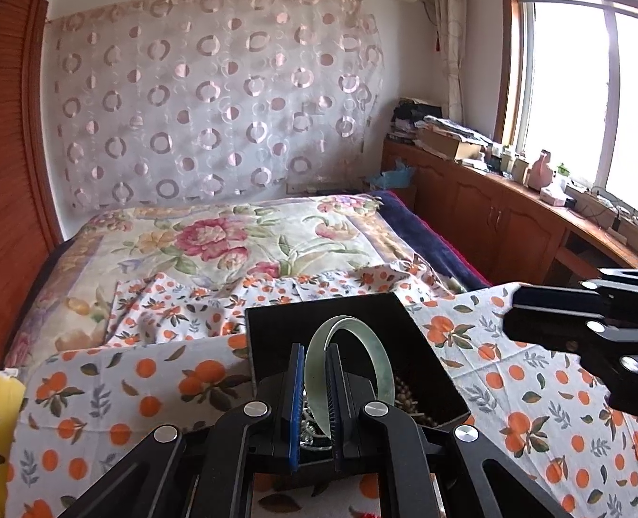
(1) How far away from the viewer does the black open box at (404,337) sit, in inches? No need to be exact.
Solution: 9 in
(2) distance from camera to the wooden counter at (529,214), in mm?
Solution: 1092 mm
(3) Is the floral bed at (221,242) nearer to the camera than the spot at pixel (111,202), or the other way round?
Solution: the floral bed at (221,242)
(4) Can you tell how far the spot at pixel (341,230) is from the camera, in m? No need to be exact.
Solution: 1.10 m
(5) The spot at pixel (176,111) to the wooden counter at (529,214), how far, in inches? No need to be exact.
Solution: 81 in
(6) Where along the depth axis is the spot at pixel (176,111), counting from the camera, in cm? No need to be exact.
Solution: 152 cm
